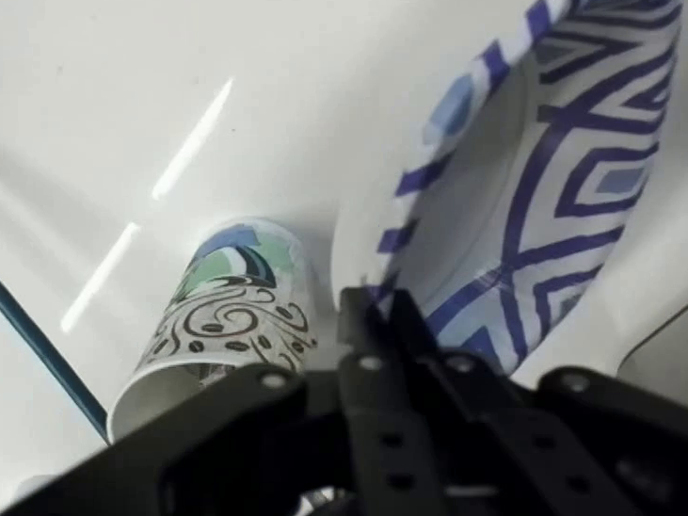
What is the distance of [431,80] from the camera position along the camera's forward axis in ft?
0.975

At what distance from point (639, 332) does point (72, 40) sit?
306 millimetres

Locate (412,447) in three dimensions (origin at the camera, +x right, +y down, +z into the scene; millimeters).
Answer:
(9, 26, 98)

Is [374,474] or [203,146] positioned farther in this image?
[203,146]

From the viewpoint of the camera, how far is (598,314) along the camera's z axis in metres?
0.364

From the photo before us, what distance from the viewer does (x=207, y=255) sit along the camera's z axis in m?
0.307

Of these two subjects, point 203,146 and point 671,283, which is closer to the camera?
point 203,146

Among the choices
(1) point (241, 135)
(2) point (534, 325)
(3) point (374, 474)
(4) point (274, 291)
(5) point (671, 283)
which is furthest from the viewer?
(5) point (671, 283)

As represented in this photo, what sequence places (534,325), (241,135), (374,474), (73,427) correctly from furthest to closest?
(73,427) > (241,135) > (534,325) > (374,474)

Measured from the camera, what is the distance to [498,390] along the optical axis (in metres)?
0.124

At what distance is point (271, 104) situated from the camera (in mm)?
303

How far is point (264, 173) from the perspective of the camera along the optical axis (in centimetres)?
32.2

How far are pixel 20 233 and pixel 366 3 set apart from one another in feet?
0.679

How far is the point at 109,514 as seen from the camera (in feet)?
0.279

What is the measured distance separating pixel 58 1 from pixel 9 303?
13.3 centimetres

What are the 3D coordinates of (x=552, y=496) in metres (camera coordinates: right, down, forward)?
(0.026, 0.030, 0.090)

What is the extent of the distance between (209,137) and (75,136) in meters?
0.064

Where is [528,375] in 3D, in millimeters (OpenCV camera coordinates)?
(97, 63, 387)

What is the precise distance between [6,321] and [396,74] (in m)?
0.260

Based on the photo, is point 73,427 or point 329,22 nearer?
point 329,22

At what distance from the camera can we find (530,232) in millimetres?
227

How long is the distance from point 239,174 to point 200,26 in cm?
7.0

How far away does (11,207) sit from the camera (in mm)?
333
